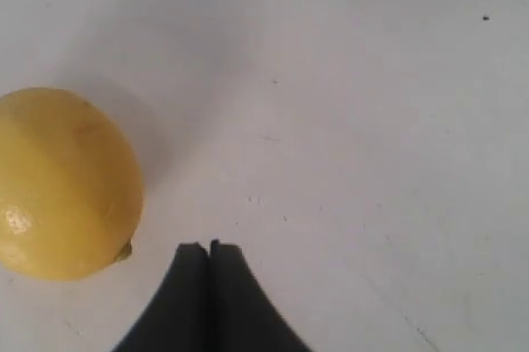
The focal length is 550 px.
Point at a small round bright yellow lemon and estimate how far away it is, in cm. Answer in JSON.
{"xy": [45, 181], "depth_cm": 16.1}
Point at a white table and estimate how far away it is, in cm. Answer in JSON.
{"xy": [383, 61], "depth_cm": 25.5}
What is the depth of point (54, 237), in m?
0.162
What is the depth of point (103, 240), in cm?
16.9
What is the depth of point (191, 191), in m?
0.224
